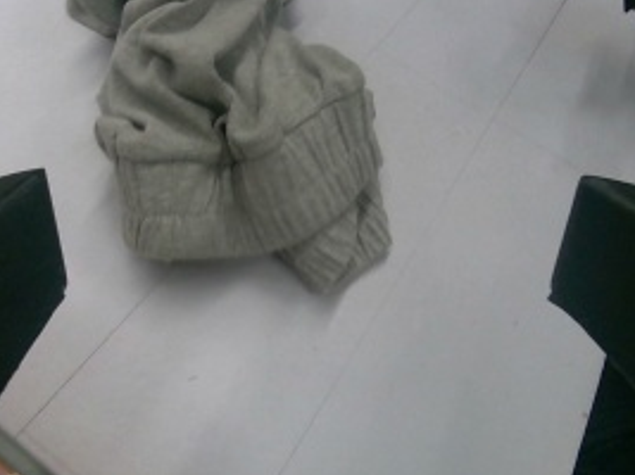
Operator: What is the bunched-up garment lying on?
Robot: The garment is lying on a pale, flat surface with thin lines across it.
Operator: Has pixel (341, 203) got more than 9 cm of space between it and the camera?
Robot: Yes
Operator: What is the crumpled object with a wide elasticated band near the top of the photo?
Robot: It is a crumpled piece of clothing.
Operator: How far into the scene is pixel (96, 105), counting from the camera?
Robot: 27.9 cm
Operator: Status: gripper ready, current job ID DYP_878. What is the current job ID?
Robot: The current job ID is DYP_878.
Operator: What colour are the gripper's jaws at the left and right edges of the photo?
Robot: Black or very dark
